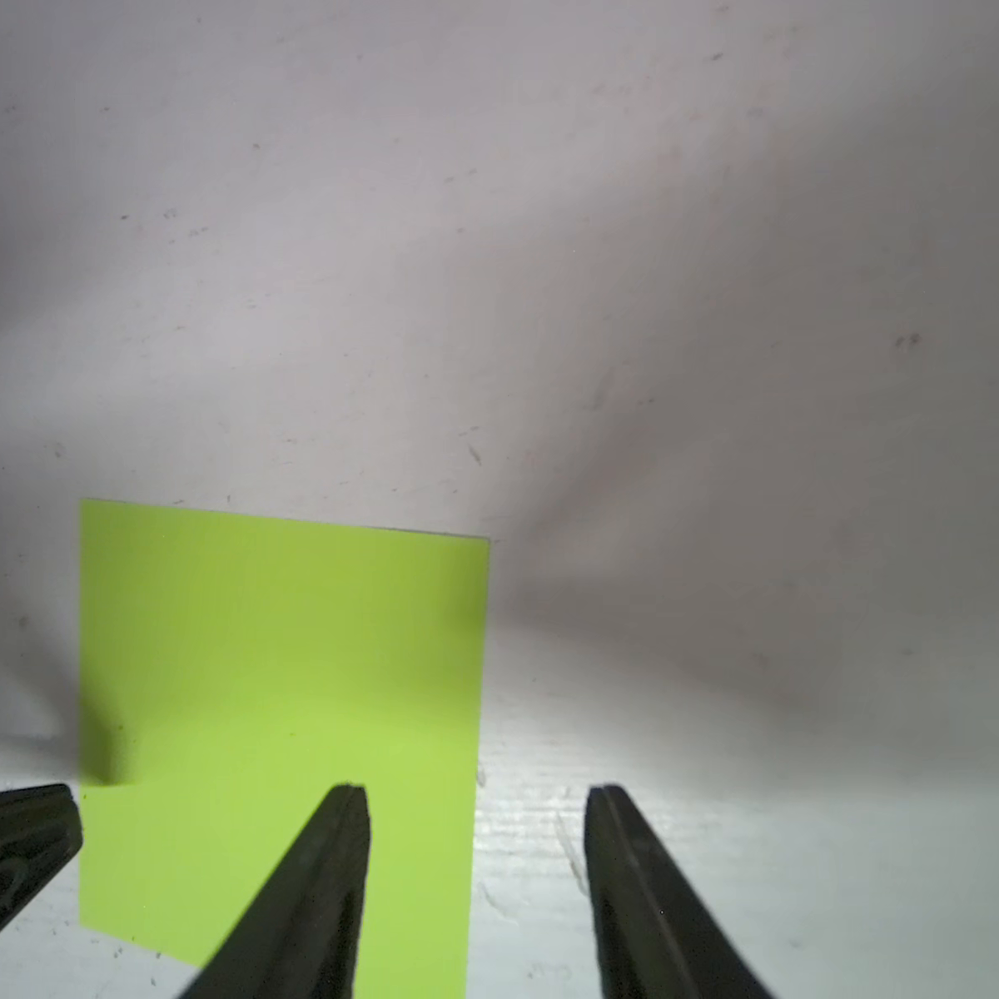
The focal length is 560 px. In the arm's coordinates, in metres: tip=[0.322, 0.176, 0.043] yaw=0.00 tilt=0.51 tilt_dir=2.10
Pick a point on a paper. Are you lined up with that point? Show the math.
Paper: pixel (283, 643)
Spot straight below the gripper: (515, 729)
Offset right in the picture ≈ -0.059 m
Offset up in the picture ≈ 0.014 m
Picture right, in the arm's axes = (cos(yaw), sin(yaw)) = (cos(0.00), sin(0.00)) = (1.000, 0.000)
Picture up, in the arm's axes = (-sin(yaw), cos(yaw)) = (0.000, 1.000)
Move = offset right * picture right + offset up * picture up = -0.059 * (1.000, 0.000) + 0.014 * (0.000, 1.000) = (-0.059, 0.014) m
Target = tip + move = (0.322, 0.176) + (-0.059, 0.014) = (0.263, 0.190) m
Length of the move = sqrt((-0.059)^2 + 0.014^2) = 0.061 m
Lined up (within 0.02 m)? 0.061 >= 0.02, so no
